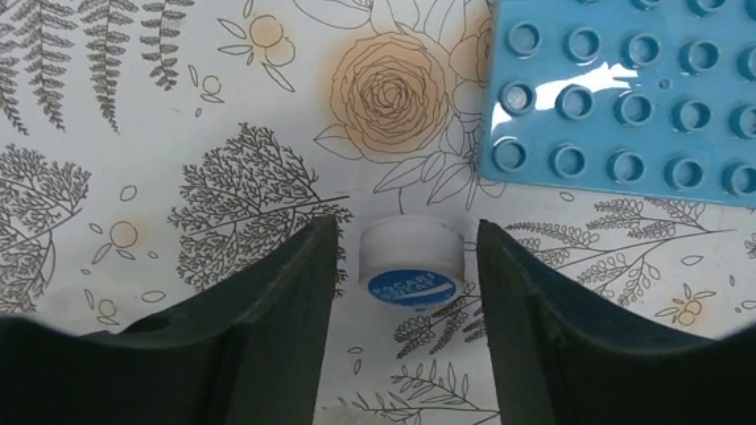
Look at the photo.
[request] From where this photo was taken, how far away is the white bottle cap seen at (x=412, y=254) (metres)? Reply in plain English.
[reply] By my estimate, the white bottle cap seen at (x=412, y=254) is 0.137 metres from the camera.
